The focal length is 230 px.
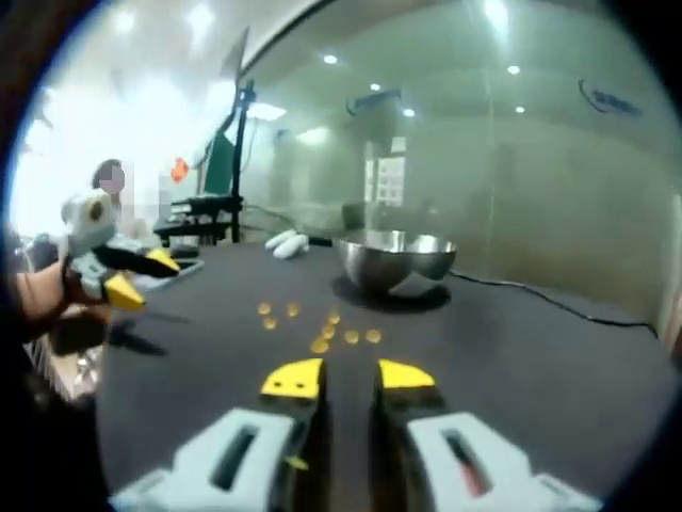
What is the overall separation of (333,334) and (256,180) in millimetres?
1390

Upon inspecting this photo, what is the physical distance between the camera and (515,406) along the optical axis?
116mm

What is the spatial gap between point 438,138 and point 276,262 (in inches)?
21.48

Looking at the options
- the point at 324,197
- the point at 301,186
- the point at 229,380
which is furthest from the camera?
the point at 301,186

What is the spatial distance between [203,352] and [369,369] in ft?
0.54

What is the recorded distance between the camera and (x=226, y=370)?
0.16 meters

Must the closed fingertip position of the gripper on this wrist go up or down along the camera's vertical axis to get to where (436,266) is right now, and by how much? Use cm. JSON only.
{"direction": "up", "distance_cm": 4.4}

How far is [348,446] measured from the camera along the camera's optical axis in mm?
105

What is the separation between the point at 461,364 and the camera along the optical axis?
0.18 meters

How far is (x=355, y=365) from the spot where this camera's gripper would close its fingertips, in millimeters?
77

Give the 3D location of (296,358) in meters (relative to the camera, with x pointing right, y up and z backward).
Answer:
(-0.051, -0.096, -0.193)

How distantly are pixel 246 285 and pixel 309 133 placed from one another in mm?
811

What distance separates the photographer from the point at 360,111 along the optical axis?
68.8cm

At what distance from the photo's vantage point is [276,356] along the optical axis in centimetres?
19.1

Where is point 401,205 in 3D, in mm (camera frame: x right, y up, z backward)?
(155, 160, -664)

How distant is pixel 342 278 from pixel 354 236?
0.09 meters

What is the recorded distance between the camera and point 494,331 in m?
0.24

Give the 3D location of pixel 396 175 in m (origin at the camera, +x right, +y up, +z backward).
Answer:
(0.143, 0.253, -0.651)

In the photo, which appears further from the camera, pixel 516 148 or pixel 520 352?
pixel 516 148

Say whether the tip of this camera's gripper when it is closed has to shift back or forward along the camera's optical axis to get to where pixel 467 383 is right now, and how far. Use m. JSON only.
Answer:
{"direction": "forward", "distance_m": 0.030}

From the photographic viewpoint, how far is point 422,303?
1.091 feet

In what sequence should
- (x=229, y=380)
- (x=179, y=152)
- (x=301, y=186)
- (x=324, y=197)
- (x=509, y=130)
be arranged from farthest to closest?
(x=179, y=152) → (x=301, y=186) → (x=324, y=197) → (x=509, y=130) → (x=229, y=380)

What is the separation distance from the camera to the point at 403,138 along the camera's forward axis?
0.61 m

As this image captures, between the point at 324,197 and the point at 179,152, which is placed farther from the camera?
the point at 179,152

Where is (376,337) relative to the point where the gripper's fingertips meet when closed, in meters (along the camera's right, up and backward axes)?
(0.018, -0.034, -0.110)

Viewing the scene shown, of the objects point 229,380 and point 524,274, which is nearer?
point 229,380

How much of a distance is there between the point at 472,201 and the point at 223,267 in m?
0.63
